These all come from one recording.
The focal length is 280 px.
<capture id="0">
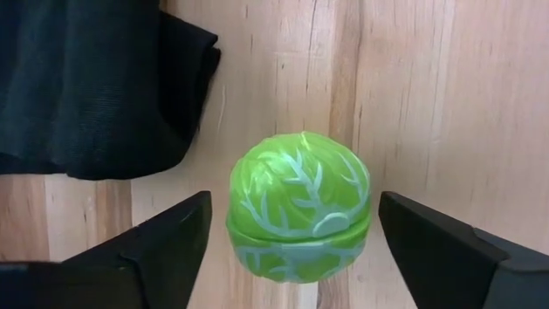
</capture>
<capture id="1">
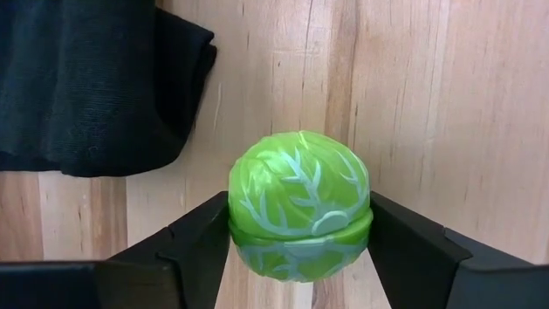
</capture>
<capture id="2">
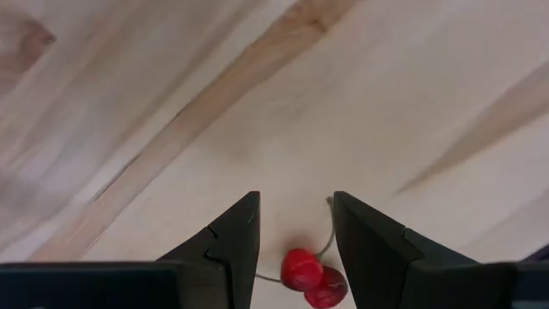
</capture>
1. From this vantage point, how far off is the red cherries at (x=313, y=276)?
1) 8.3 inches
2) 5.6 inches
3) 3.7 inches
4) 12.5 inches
2
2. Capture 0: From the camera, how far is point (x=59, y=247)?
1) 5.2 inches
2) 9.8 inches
1
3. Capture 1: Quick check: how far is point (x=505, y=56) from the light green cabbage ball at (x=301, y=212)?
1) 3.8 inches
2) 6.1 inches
1
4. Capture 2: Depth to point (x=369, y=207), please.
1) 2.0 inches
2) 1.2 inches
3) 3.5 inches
3
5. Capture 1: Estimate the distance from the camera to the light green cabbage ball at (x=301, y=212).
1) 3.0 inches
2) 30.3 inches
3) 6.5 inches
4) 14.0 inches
1
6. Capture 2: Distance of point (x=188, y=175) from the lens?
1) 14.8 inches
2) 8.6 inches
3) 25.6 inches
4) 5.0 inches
4
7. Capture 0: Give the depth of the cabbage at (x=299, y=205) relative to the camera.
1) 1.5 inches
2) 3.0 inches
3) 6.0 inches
2
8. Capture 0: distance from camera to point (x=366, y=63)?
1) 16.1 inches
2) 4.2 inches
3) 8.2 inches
2
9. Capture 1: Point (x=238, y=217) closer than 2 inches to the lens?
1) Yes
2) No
2
